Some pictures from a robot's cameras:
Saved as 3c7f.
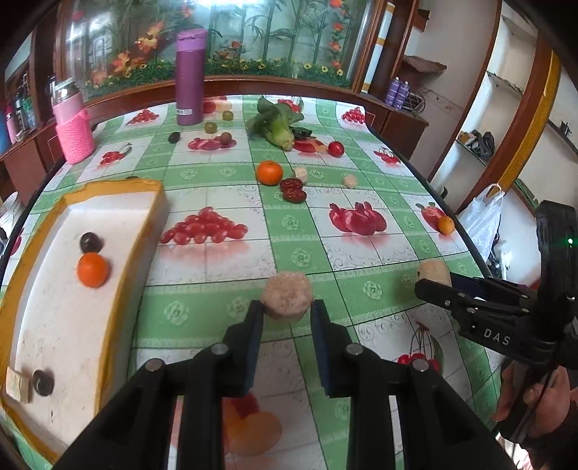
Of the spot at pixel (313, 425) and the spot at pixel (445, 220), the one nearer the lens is the spot at pixel (313, 425).
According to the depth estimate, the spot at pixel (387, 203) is 12.7 in from the camera.
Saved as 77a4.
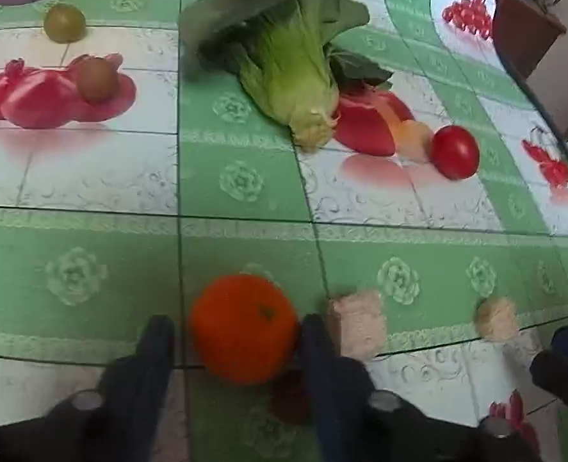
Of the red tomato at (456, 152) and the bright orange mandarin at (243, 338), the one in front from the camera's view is the bright orange mandarin.
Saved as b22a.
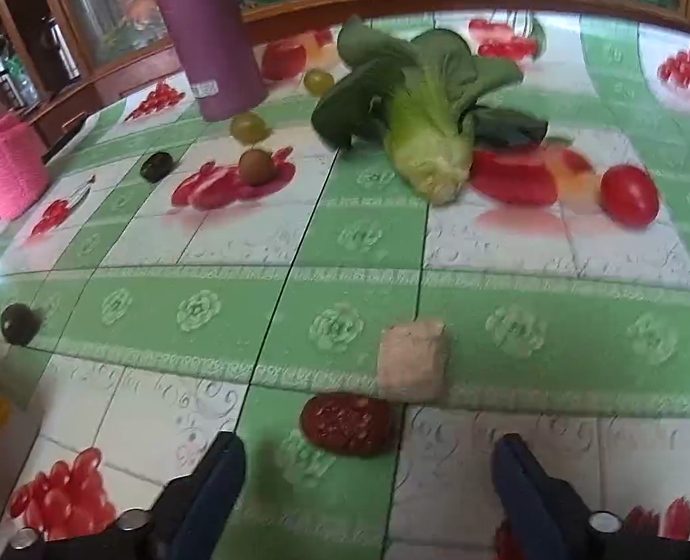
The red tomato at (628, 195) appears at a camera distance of 6.1 in.
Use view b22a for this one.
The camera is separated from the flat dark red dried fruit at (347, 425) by 4.5 in.
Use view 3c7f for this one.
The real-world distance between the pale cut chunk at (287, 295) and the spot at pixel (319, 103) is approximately 22.5 in.
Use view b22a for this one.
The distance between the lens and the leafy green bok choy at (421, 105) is 7.4 in.
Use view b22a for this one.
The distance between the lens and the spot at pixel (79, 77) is 43.6 in.
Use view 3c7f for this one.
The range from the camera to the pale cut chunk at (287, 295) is 4.7 in.
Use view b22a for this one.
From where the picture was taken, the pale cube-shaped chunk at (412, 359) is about 4.7 in away.
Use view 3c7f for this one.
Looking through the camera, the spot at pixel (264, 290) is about 4.9 in away.
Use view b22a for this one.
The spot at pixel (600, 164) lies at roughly 8.0 in from the camera.
